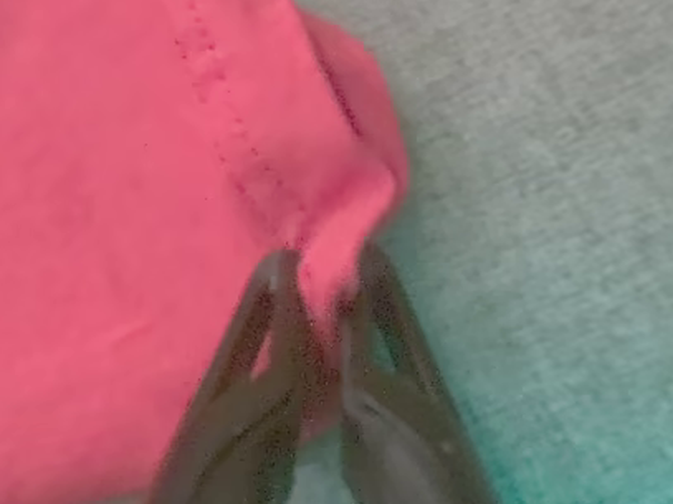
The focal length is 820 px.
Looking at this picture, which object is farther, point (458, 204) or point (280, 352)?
point (458, 204)

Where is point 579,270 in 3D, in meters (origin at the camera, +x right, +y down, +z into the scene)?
(0.029, 0.002, 0.098)

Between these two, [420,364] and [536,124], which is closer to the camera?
[420,364]

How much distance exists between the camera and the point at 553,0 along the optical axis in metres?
0.118

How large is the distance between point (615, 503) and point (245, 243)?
2.00 inches

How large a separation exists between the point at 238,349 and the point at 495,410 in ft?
0.098

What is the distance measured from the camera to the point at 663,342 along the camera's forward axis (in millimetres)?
92

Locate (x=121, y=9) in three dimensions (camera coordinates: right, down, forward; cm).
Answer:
(-3.1, -3.5, 11.5)

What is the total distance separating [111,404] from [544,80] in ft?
0.233

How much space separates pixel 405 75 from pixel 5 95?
2.36 inches

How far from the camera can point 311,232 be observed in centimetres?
10.0

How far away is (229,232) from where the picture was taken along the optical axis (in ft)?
0.337

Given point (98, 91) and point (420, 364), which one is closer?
point (420, 364)

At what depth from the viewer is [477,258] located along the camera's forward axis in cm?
10.2

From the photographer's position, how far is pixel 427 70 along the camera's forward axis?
4.63 inches

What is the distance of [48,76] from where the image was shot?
0.389ft

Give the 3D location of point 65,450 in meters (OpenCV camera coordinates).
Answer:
(-0.033, 0.024, 0.098)

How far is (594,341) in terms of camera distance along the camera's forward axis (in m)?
0.094

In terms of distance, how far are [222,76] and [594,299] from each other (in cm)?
5.4

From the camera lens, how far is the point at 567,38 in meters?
0.114

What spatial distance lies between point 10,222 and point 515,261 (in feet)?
0.226
